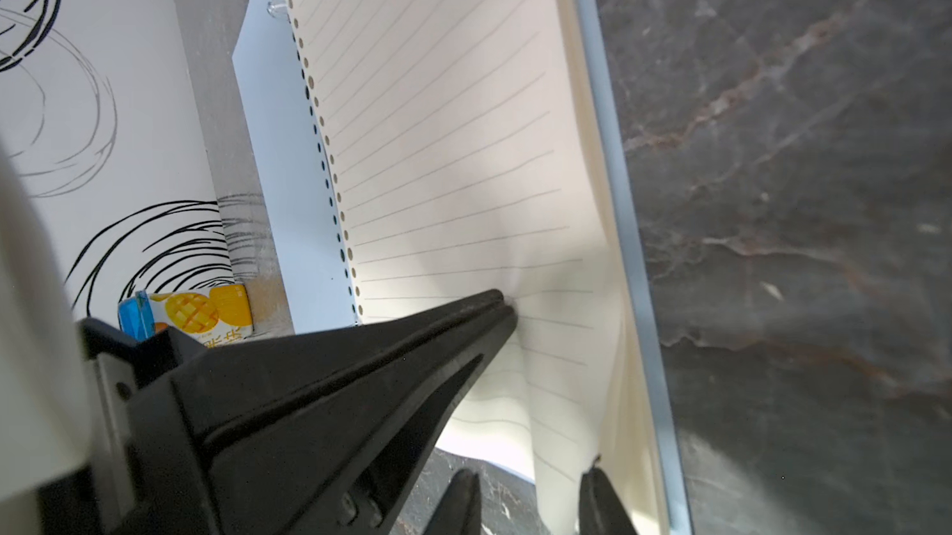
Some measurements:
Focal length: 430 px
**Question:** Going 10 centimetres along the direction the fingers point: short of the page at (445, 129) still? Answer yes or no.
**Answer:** No.

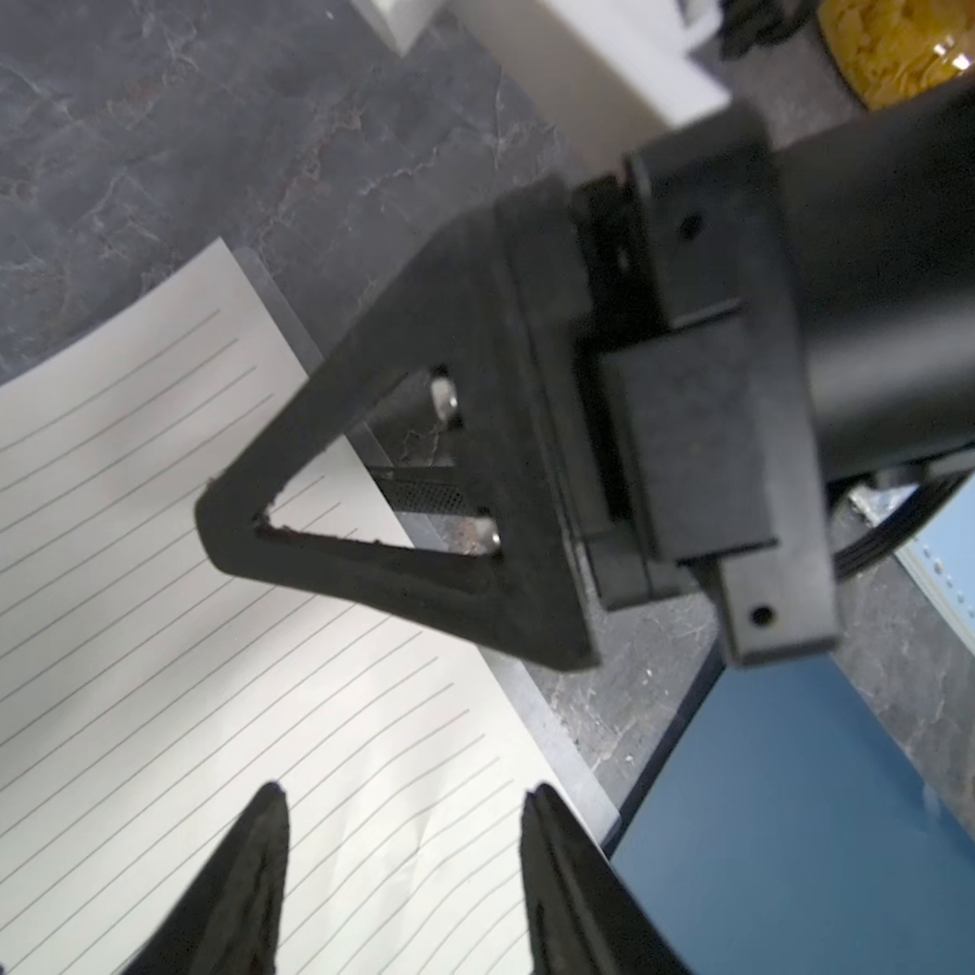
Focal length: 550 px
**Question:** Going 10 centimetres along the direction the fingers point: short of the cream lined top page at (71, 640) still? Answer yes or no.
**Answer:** No.

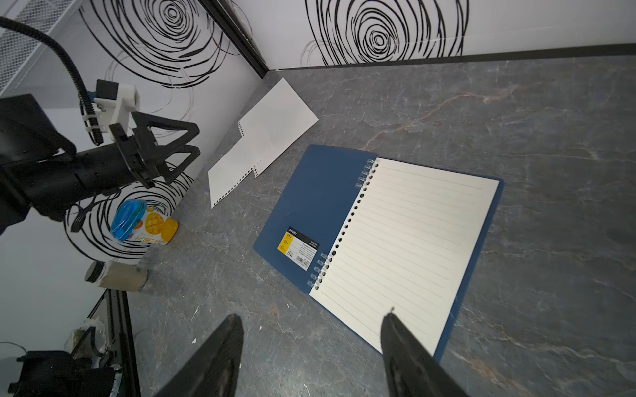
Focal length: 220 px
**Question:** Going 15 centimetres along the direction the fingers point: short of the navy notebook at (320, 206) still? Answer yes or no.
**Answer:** Yes.

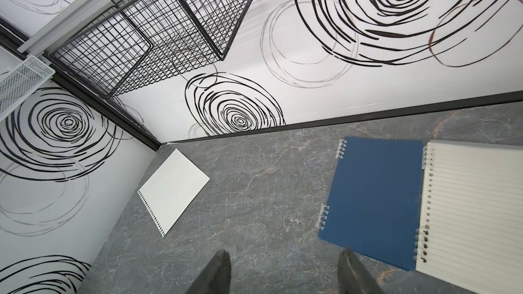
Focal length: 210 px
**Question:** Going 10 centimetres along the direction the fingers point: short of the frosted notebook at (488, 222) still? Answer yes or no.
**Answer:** Yes.

